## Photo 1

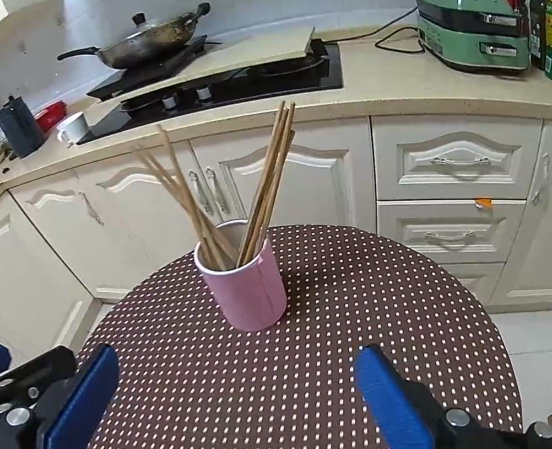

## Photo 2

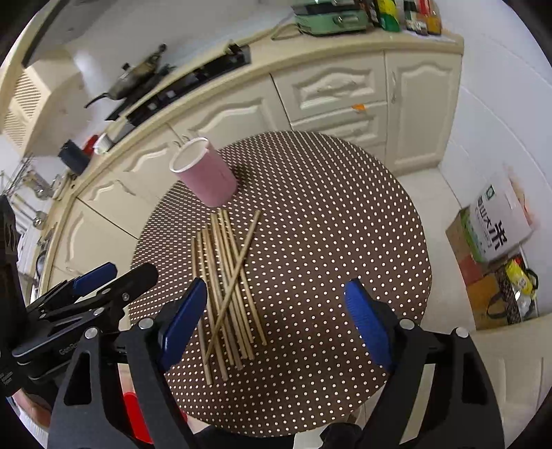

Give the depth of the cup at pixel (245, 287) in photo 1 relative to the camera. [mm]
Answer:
About 335 millimetres.
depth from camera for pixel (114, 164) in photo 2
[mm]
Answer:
About 711 millimetres.
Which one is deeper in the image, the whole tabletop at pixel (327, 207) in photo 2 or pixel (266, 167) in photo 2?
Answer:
Pixel (266, 167) in photo 2.
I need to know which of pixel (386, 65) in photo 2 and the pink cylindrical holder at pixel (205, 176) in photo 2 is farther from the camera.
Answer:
Pixel (386, 65) in photo 2.
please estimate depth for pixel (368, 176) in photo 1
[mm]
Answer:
About 724 millimetres.
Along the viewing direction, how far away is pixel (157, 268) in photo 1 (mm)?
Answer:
About 1100 millimetres.
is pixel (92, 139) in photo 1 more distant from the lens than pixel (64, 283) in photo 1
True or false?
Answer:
False.
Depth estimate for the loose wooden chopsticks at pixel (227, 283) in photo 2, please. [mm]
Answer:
About 294 millimetres.
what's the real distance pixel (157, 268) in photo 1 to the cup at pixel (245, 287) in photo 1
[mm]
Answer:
About 854 millimetres.
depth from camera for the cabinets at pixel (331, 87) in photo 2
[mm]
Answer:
About 587 millimetres.
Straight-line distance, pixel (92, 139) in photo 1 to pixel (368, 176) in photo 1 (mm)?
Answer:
About 729 millimetres.
